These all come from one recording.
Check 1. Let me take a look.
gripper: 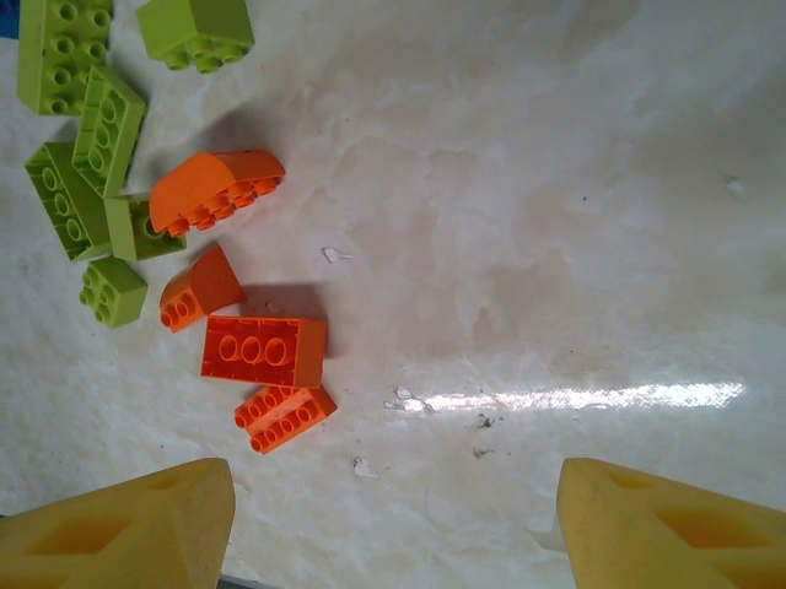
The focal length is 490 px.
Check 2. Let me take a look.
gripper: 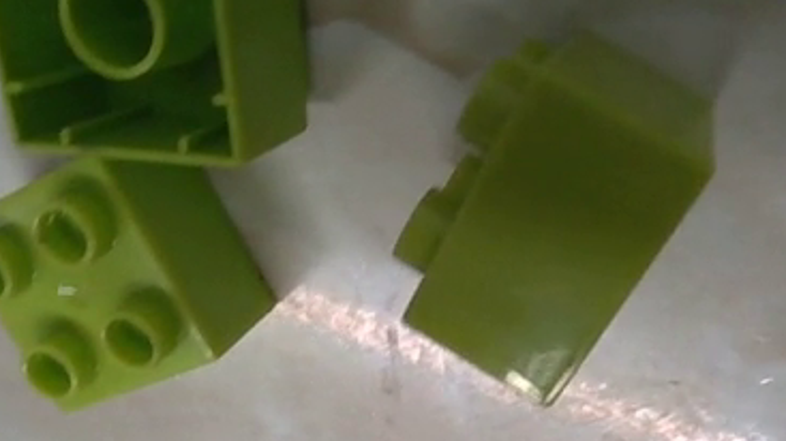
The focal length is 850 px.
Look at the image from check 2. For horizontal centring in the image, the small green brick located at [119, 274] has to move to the right.
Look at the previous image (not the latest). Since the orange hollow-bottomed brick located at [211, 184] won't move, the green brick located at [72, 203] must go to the right in the image to meet it.
